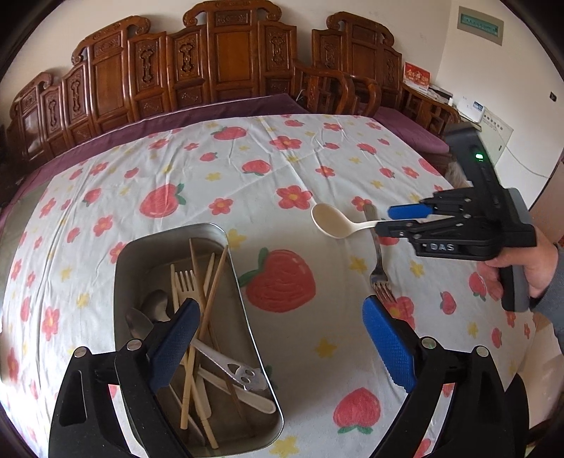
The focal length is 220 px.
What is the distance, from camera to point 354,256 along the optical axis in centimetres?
26.3

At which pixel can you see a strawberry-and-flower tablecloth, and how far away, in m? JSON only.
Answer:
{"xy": [275, 166], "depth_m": 0.372}

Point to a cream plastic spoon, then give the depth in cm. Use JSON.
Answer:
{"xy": [333, 221], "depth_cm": 27.6}

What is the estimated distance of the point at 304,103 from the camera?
2.986 ft

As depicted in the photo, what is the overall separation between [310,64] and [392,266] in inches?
50.18

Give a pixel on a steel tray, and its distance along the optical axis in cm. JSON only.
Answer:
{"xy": [235, 289], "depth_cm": 22.5}

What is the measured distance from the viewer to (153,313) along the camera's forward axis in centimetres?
18.3

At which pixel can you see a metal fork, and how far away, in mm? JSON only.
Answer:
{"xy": [379, 269], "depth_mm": 252}

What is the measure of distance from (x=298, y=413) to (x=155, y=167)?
0.452 metres

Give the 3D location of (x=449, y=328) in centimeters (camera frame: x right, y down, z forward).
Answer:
(21.8, 11.5, 20.1)

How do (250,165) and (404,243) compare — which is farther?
(250,165)

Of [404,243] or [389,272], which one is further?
[404,243]

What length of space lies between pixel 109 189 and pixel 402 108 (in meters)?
1.679

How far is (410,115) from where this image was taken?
111.3cm

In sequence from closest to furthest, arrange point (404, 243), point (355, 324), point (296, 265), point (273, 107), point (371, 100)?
point (355, 324) < point (296, 265) < point (404, 243) < point (371, 100) < point (273, 107)

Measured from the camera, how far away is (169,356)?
0.073m

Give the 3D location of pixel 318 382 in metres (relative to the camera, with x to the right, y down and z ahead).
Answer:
(0.035, 0.134, 0.171)

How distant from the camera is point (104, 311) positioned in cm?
18.6

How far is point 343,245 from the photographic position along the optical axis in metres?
0.272

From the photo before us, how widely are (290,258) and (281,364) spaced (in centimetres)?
12.1

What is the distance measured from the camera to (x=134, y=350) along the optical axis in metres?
0.063
